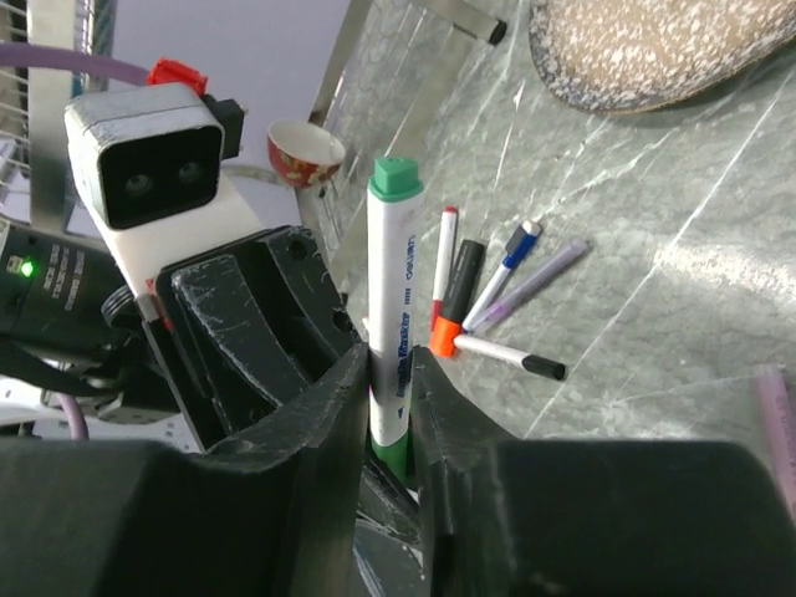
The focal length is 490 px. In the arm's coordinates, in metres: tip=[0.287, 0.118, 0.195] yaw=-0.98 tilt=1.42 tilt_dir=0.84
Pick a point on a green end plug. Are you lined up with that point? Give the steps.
Green end plug: pixel (393, 454)
Spot straight below the gripper: (729, 410)
Error right in the picture ≈ -0.021 m
Error up in the picture ≈ -0.027 m
Picture right, in the arm's axes = (cos(yaw), sin(yaw)) = (cos(-0.98), sin(-0.98)) = (0.557, -0.830)
Picture up, in the arm's axes = (-sin(yaw), cos(yaw)) = (0.830, 0.557)
Move = error right × picture right + error up × picture up = -0.021 × (0.557, -0.830) + (-0.027) × (0.830, 0.557) = (-0.034, 0.002) m
Goal = tip + move = (0.287, 0.118) + (-0.034, 0.002) = (0.253, 0.120) m
Distance to move = √((-0.034)² + 0.002²) = 0.034 m
Lined up (within 0.02 m)? 0.034 ≥ 0.02, so no
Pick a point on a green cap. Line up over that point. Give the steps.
Green cap: pixel (396, 174)
Spot straight below the gripper: (729, 410)
Error right in the picture ≈ 0.061 m, after correcting for the viewing angle (in raw pixels, the point is left of the landing spot)
Error up in the picture ≈ 0.016 m
Picture right, in the arm's axes = (cos(yaw), sin(yaw)) = (cos(-0.98), sin(-0.98)) = (0.557, -0.830)
Picture up, in the arm's axes = (-sin(yaw), cos(yaw)) = (0.830, 0.557)
Move = error right × picture right + error up × picture up = 0.061 × (0.557, -0.830) + 0.016 × (0.830, 0.557) = (0.047, -0.042) m
Goal = tip + move = (0.287, 0.118) + (0.047, -0.042) = (0.334, 0.076) m
Distance to move = √(0.047² + (-0.042)²) = 0.063 m
Already lined up (within 0.02 m)? 0.063 ≥ 0.02, so no
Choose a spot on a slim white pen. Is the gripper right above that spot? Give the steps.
Slim white pen: pixel (520, 243)
Spot straight below the gripper: (729, 410)
Error right in the picture ≈ -0.112 m
Error up in the picture ≈ 0.141 m
Picture right, in the arm's axes = (cos(yaw), sin(yaw)) = (cos(-0.98), sin(-0.98)) = (0.557, -0.830)
Picture up, in the arm's axes = (-sin(yaw), cos(yaw)) = (0.830, 0.557)
Move = error right × picture right + error up × picture up = -0.112 × (0.557, -0.830) + 0.141 × (0.830, 0.557) = (0.055, 0.171) m
Goal = tip + move = (0.287, 0.118) + (0.055, 0.171) = (0.342, 0.289) m
Distance to move = √(0.055² + 0.171²) = 0.180 m
Lined up (within 0.02 m)? 0.180 ≥ 0.02, so no
